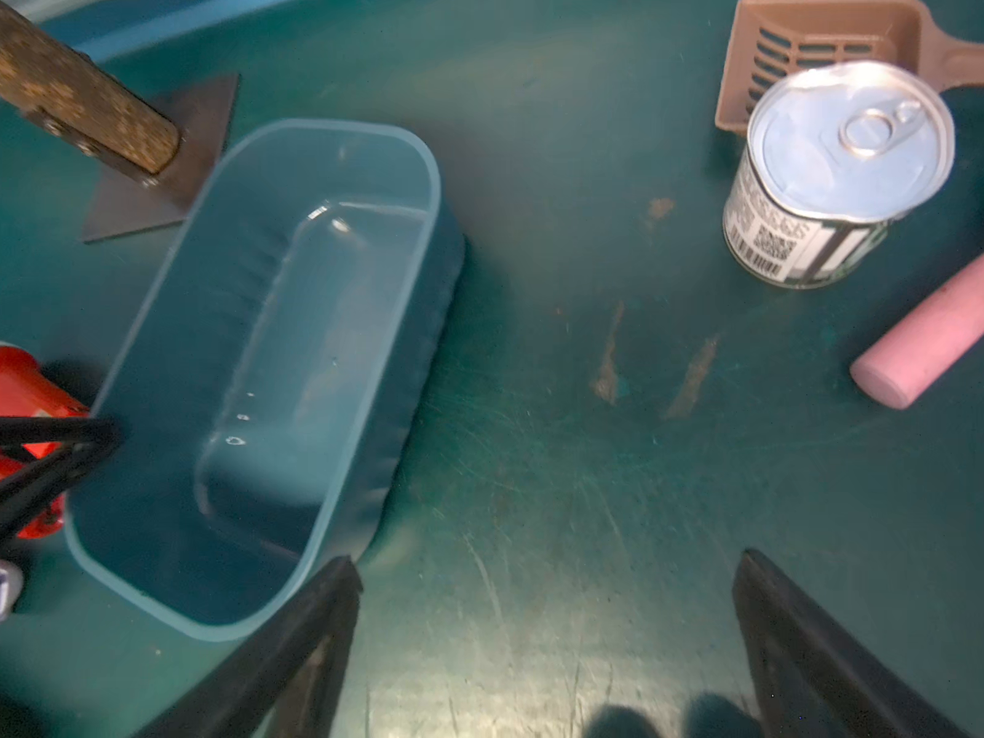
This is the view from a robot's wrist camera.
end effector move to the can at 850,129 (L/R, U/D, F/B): Right 138 mm / up 88 mm / forward 140 mm.
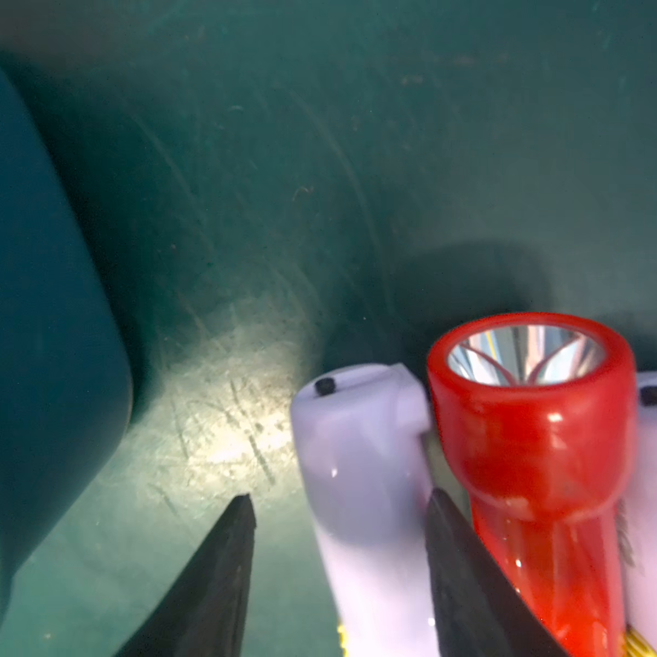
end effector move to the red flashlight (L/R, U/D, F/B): Right 49 mm / up 32 mm / forward 22 mm.
